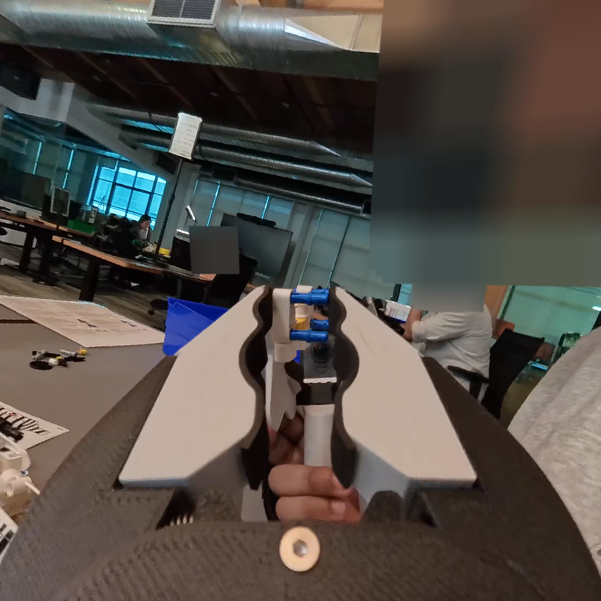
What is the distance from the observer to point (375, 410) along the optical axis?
7.6cm

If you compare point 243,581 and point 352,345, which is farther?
point 352,345

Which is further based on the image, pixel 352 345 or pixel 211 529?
pixel 352 345

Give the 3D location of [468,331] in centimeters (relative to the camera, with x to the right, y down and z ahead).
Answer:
(90.9, 17.6, 178.4)

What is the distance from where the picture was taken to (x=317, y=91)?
13.448 feet

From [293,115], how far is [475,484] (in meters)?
5.625

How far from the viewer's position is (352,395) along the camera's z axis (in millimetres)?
80

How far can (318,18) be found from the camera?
8.446 feet

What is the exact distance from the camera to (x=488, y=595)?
4.2 centimetres

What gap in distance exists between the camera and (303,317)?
5.55 inches

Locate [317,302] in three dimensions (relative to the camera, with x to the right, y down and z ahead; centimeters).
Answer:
(0.7, 0.1, 13.4)

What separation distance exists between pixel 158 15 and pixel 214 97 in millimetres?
2463

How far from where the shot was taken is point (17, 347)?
45.3cm

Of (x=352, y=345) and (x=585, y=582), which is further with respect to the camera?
(x=352, y=345)

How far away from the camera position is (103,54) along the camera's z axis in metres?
4.816

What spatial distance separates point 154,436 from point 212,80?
5.666 metres

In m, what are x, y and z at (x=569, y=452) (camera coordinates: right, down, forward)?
(0.135, 0.077, 0.160)

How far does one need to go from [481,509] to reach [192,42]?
382.7 centimetres

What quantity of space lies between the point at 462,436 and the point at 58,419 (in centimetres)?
37.9

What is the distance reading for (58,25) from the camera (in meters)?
3.557
